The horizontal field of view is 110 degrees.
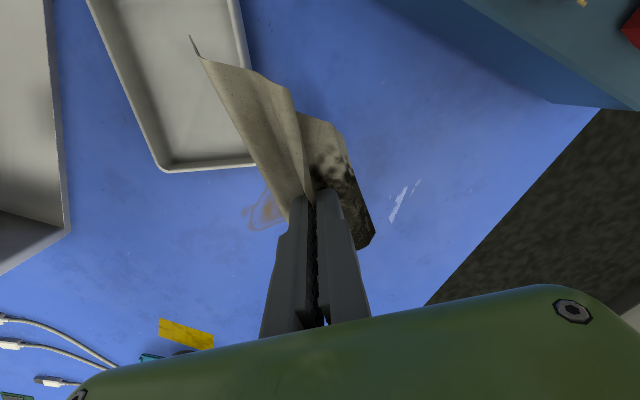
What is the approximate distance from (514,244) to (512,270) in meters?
0.193

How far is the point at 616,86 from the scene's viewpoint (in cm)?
11.2

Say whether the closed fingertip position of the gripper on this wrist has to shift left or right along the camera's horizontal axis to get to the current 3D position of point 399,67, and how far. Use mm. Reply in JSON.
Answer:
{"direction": "right", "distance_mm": 57}

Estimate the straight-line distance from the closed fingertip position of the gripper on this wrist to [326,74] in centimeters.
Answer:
8.5

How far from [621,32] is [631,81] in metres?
0.026

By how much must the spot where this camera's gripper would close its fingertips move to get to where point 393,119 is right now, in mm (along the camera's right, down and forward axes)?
(58, -57, 27)

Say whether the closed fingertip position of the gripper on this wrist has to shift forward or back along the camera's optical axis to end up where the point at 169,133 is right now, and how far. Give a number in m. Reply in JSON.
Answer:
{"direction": "forward", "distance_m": 0.027}

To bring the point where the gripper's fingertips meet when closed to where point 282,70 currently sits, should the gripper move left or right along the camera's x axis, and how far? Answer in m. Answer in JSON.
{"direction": "left", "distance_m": 0.024}

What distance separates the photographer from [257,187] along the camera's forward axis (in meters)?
0.198

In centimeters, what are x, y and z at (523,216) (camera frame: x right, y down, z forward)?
(99.5, 8.1, 111.3)

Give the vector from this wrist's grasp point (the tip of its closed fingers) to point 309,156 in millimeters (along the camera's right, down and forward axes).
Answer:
(-4, -19, -26)

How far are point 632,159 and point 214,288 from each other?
5.464ft

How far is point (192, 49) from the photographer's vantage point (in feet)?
0.489

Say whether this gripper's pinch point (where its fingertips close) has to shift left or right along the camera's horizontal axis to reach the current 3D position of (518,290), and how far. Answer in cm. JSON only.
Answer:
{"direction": "right", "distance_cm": 3.9}

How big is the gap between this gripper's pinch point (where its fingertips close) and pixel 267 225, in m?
0.089

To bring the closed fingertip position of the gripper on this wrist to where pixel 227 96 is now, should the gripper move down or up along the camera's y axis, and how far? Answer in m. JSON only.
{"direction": "up", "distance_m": 0.037}

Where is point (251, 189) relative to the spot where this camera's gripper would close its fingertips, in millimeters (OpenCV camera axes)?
(-58, -5, 53)

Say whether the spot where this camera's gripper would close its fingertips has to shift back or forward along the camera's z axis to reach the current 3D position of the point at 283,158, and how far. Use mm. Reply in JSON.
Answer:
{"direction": "back", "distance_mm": 29}

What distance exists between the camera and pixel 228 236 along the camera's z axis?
0.726 feet

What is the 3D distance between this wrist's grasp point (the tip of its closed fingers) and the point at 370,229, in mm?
49
